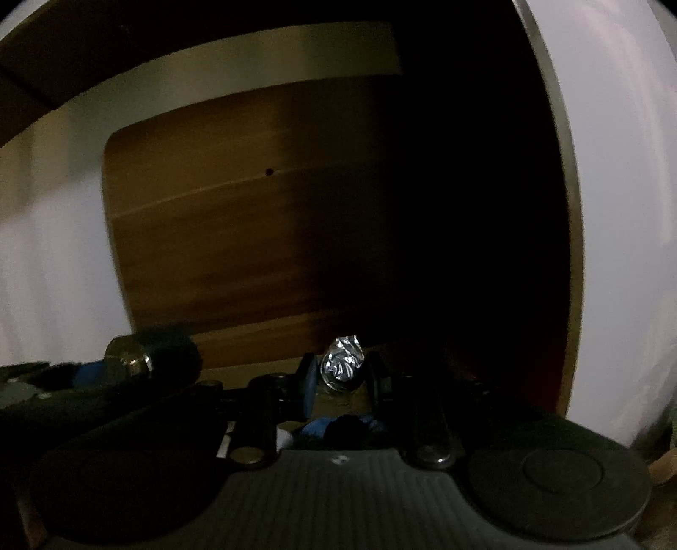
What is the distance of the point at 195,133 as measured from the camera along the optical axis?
24.3 cm

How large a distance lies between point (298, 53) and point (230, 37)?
0.075m

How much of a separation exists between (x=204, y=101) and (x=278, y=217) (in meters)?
0.138

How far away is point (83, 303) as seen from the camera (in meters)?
0.253

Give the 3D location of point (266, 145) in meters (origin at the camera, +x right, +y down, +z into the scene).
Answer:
(-0.065, -0.127, 0.254)

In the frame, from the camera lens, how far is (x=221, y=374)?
27.0 cm

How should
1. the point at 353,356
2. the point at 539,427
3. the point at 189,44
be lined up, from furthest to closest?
the point at 189,44 > the point at 353,356 > the point at 539,427

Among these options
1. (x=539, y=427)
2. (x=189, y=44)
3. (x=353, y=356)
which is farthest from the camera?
(x=189, y=44)

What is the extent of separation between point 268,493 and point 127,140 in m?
0.326

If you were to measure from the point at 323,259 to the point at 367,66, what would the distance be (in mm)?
196

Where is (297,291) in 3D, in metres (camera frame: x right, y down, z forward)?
(-0.037, 0.002, 0.279)

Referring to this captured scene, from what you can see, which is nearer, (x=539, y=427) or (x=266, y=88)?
(x=539, y=427)

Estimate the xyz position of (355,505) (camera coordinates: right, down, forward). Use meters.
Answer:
(0.003, 0.035, 0.043)

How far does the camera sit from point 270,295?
0.277 metres

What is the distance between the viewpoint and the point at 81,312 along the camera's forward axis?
254mm

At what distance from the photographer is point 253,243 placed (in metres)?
0.268

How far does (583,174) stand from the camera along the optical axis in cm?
25.7

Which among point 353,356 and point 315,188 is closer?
point 353,356

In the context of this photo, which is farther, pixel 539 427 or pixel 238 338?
pixel 238 338

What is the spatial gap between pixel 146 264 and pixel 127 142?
126 millimetres

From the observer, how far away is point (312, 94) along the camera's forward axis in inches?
9.82

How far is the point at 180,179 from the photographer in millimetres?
248

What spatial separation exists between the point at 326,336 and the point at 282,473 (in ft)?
0.779
